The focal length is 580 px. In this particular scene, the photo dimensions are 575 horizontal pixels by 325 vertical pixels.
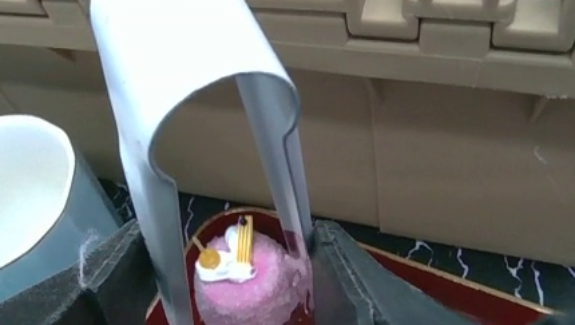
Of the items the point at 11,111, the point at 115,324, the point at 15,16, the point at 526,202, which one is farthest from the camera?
the point at 11,111

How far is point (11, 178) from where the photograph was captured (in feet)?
0.795

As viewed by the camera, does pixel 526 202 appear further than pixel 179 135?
No

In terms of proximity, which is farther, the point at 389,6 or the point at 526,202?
the point at 526,202

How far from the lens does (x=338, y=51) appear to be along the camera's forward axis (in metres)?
0.174

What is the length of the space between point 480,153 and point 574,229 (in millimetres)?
65

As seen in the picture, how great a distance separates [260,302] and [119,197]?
13.1 cm

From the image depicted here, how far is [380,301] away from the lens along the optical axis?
0.090 meters

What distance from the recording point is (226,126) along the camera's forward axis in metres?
0.265

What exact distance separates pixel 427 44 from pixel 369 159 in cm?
9.9

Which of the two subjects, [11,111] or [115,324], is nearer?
[115,324]

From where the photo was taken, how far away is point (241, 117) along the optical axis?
0.255 metres

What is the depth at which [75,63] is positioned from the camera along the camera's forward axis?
254 mm

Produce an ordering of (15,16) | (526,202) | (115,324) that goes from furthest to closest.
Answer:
(526,202), (15,16), (115,324)

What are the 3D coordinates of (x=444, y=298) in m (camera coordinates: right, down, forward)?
(0.076, 0.066, 0.284)

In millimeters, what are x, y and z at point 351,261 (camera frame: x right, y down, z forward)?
(12, 19, 110)

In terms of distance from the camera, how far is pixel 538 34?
14.9 centimetres

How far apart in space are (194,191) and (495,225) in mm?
165

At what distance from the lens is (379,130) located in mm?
235

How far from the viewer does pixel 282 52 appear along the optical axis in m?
0.181

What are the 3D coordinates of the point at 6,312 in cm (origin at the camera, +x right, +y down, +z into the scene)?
(-4.2, 2.2, 8.5)

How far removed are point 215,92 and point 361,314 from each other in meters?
0.174

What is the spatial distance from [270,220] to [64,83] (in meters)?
0.126
